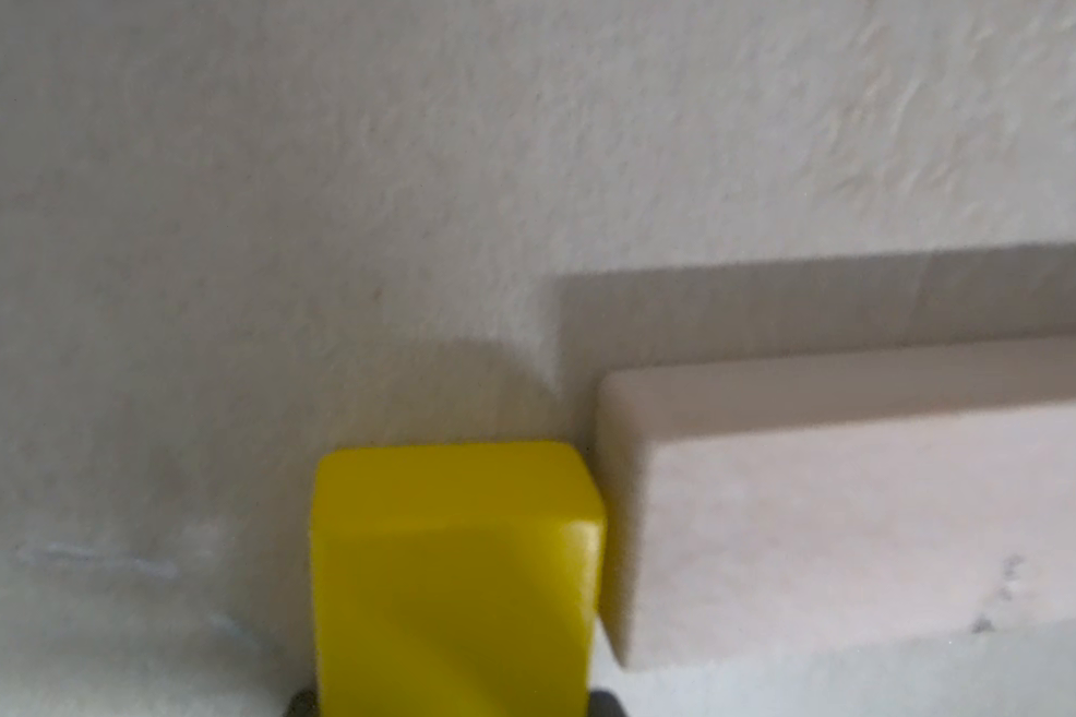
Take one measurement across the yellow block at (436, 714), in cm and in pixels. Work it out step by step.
Actual span ≈ 2.8 cm
Edge pixels: (321, 714), (583, 714)
Span in pixels = 583 − 321 = 262 px
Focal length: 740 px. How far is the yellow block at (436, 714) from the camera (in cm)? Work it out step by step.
Distance from the camera = focal length × actual span / span in pixels = 740 × 2.8 / 262 = 7.9 cm
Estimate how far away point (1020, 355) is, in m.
0.086
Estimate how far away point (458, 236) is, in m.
0.076
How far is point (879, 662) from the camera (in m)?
0.108
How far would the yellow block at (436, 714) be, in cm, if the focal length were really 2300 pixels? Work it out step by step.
Distance from the camera = focal length × actual span / span in pixels = 2300 × 2.8 / 262 = 24.6 cm
